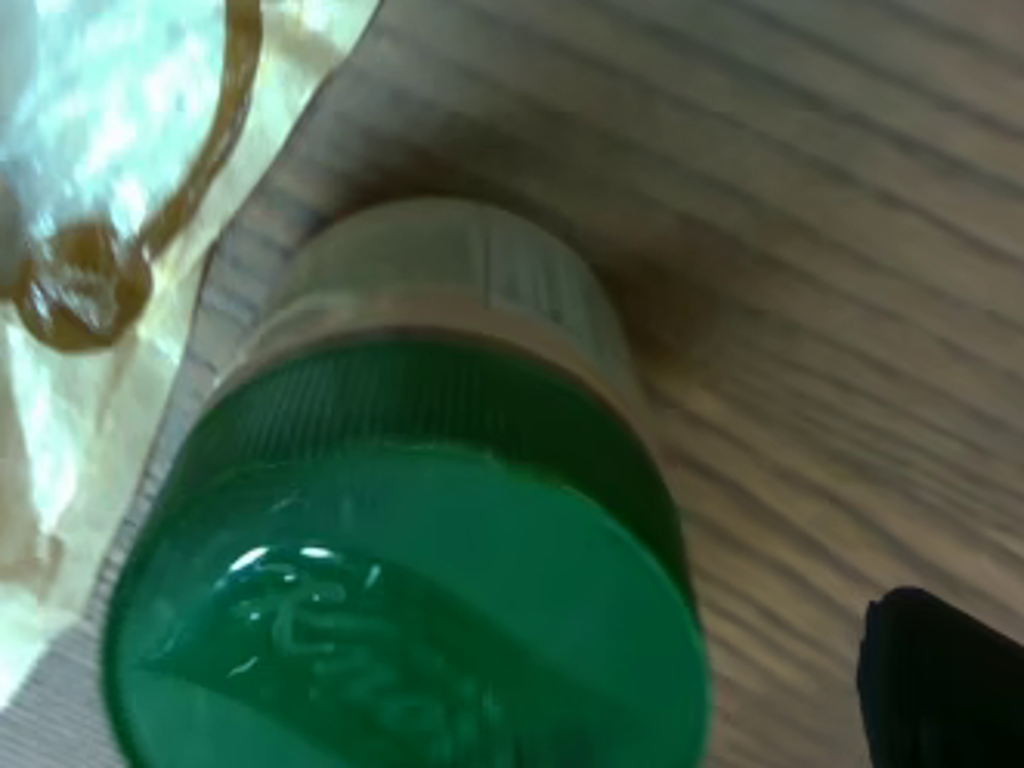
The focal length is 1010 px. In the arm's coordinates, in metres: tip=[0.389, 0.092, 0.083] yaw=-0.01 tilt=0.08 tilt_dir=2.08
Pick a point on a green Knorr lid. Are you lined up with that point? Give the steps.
Green Knorr lid: at (409, 658)
Spot straight below the gripper: (423, 621)
Gap right in the image ≈ -0.002 m
Gap up in the image ≈ -0.004 m
Image right, in the arm's axes = (cos(yaw), sin(yaw)) = (cos(-0.01), sin(-0.01)) = (1.000, -0.010)
Image up, in the arm's axes = (-sin(yaw), cos(yaw)) = (0.010, 1.000)
Move = gap right × image right + gap up × image up = -0.002 × (1.000, -0.010) + (-0.004) × (0.010, 1.000) = (-0.002, -0.004) m
Target = tip + move = (0.389, 0.092) + (-0.002, -0.004) = (0.387, 0.088) m
Length of the move = √((-0.002)² + (-0.004)²) = 0.004 m
Lined up (within 0.02 m)? 0.004 < 0.02, so yes
